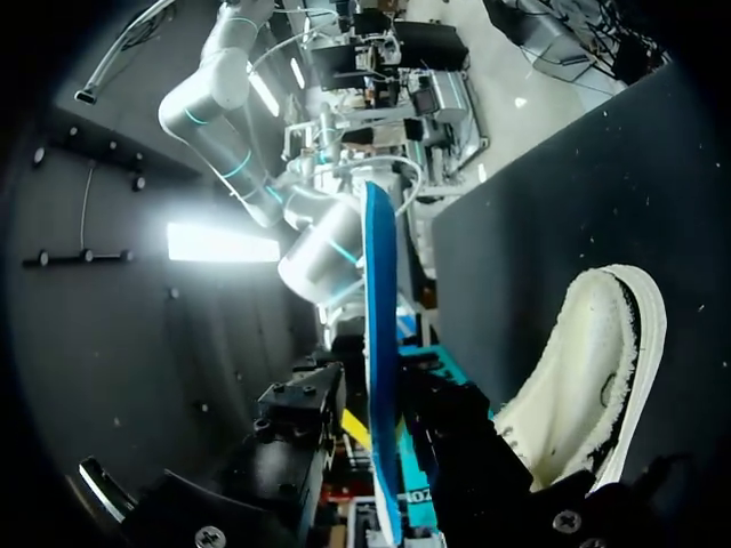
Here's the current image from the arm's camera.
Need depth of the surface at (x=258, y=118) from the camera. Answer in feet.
That's 11.4ft.
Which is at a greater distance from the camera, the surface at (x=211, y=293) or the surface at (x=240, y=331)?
The farther one is the surface at (x=240, y=331).
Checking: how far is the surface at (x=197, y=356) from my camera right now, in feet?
About 7.6ft.
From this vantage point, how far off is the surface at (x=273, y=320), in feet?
About 14.4ft.
